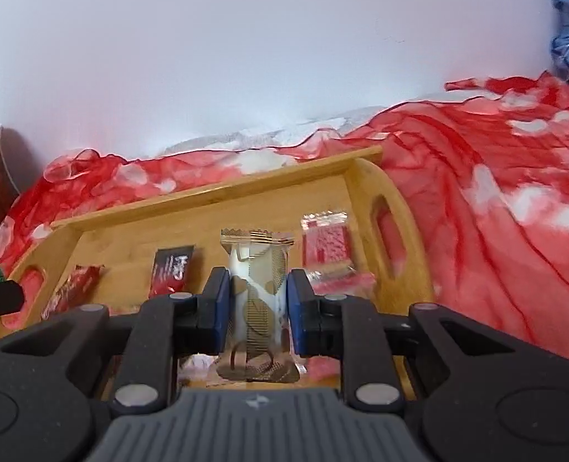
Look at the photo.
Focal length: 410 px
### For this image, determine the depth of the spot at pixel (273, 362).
12 cm

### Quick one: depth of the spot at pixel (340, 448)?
5 cm

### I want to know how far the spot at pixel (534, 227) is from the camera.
29 cm

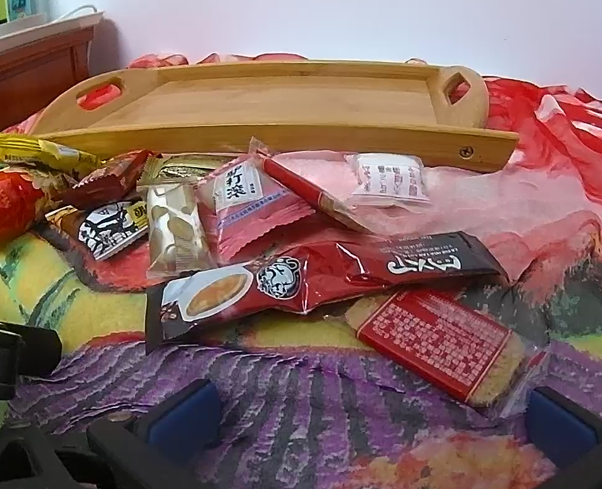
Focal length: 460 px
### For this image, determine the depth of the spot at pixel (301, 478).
13 cm

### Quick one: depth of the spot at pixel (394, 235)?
21 cm

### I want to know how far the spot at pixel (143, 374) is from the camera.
16 cm

